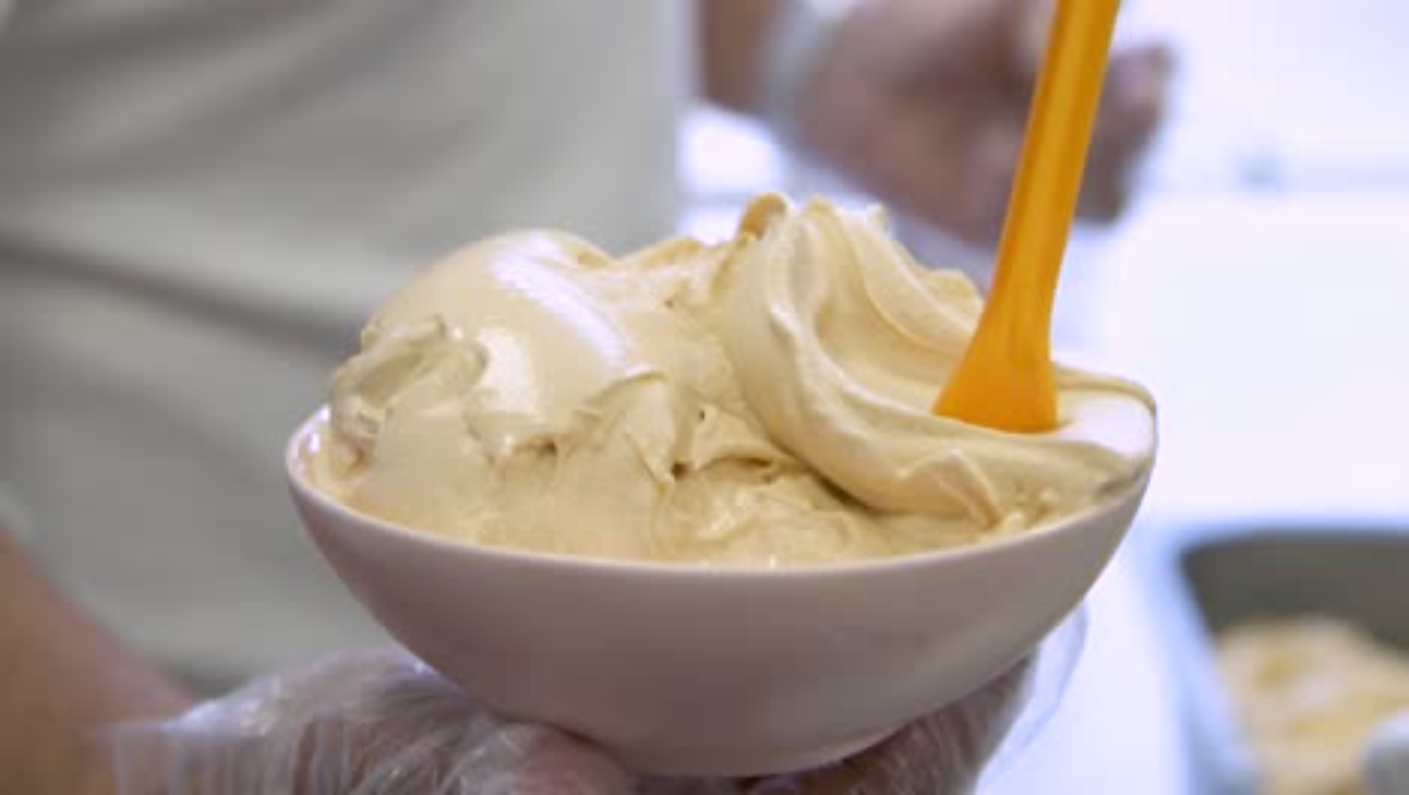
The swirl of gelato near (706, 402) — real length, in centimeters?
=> roughly 15.0 cm
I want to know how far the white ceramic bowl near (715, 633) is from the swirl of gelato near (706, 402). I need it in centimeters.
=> roughly 6.1 cm
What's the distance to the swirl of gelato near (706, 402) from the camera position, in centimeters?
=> roughly 43.7 cm
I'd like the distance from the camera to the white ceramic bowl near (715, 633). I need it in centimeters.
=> roughly 39.0 cm
